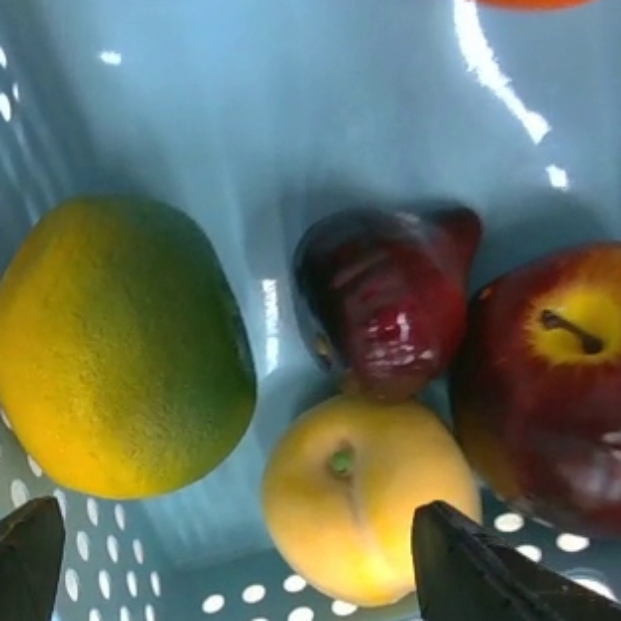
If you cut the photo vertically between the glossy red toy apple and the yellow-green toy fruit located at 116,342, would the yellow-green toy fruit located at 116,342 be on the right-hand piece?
no
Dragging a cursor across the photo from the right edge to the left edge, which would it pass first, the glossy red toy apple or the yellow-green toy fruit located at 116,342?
the glossy red toy apple
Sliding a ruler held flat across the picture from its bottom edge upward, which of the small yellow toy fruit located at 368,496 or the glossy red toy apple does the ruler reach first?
the small yellow toy fruit
